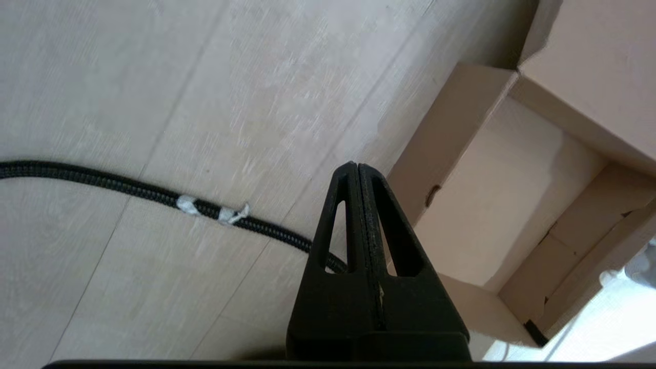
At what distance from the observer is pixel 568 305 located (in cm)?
50.6

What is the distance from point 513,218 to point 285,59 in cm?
44.7

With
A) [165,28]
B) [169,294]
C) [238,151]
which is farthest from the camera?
[169,294]

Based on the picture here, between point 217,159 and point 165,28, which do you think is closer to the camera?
point 165,28

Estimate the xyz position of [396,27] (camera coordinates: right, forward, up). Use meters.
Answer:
(0.089, 0.415, 0.203)

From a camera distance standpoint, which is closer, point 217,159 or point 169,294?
point 217,159

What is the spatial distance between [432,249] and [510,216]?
14.3 centimetres

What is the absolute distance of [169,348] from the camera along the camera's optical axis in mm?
596

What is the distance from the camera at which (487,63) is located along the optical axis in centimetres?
44.5

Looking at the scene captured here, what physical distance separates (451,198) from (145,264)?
49.4 cm

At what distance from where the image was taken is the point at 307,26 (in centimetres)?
40.4

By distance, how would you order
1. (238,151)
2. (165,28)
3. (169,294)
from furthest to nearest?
(169,294)
(238,151)
(165,28)

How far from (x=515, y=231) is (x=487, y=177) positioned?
130 millimetres

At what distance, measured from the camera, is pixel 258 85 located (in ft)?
1.400

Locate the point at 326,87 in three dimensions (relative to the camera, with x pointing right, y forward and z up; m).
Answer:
(0.001, 0.437, 0.133)

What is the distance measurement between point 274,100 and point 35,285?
1.566 ft

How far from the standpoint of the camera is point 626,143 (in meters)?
0.387

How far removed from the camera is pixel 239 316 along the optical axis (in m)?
0.582

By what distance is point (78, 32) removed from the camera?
381 millimetres

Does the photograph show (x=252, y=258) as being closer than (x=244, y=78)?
No

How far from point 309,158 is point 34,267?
1.485 ft

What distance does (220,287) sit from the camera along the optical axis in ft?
1.810

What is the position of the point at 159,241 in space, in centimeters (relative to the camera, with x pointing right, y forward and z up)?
(-25.4, 50.4, -8.0)
